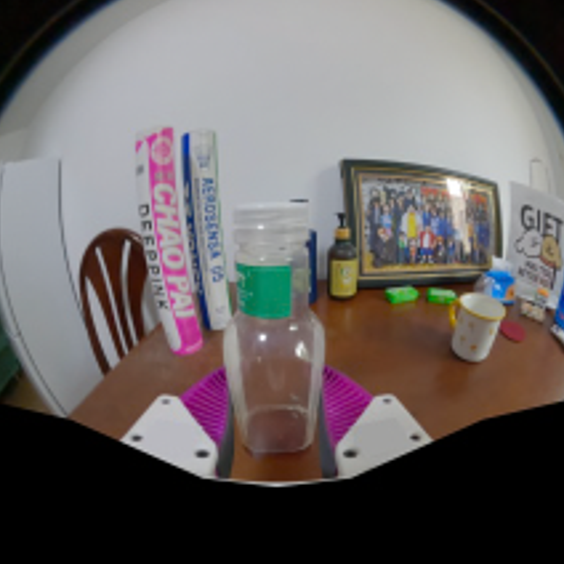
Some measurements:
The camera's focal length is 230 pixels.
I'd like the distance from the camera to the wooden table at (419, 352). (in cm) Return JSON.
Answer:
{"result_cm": 32.7}
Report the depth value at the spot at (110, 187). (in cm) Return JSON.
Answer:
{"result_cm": 63.0}
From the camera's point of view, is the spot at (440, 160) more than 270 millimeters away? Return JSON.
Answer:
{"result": true}
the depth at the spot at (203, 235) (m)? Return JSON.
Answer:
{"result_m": 0.389}
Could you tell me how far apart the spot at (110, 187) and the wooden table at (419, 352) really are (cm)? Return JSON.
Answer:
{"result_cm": 103.0}
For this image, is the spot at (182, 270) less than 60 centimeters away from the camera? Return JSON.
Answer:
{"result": true}
